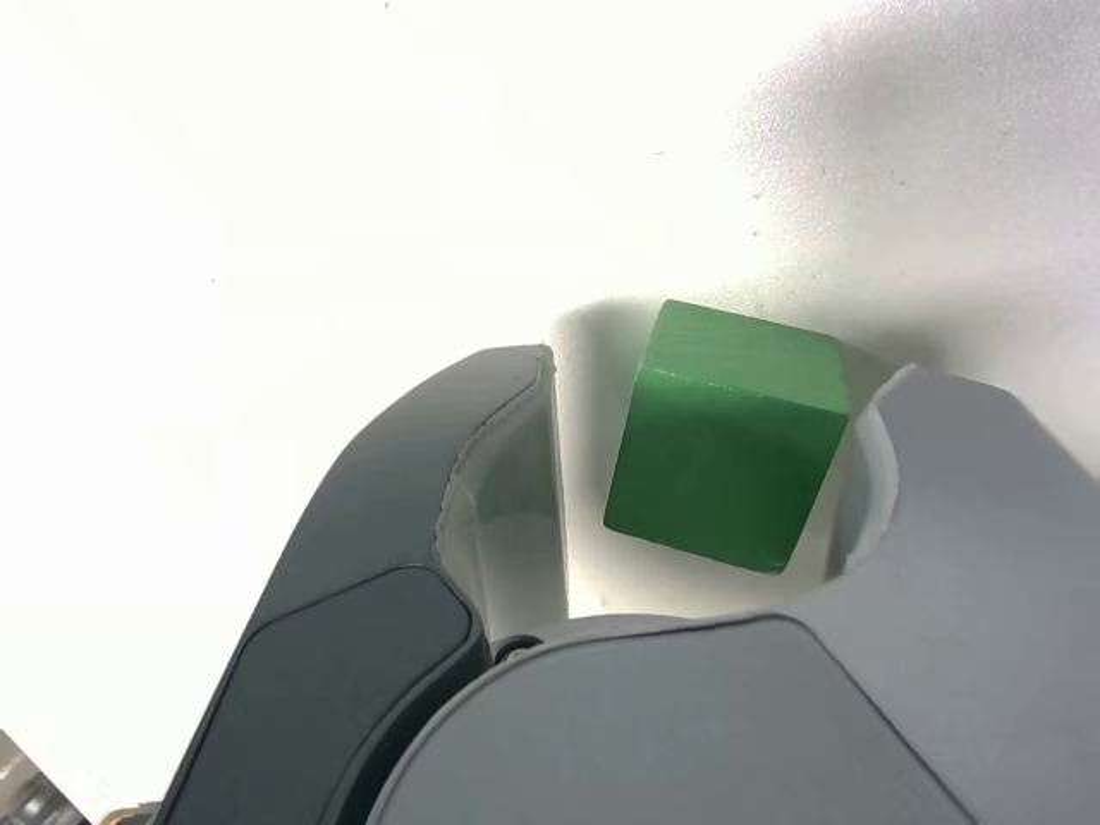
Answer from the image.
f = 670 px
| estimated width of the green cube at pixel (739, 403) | 4 cm |
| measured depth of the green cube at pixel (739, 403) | 12 cm |
